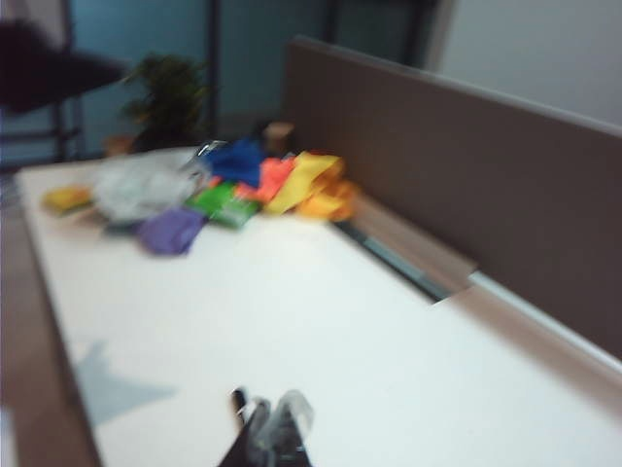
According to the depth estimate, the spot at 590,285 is 27.7 inches from the camera.
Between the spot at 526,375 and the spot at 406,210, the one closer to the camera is the spot at 526,375.
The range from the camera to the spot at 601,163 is 25.6 inches.
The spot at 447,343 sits 28.4 inches from the camera.
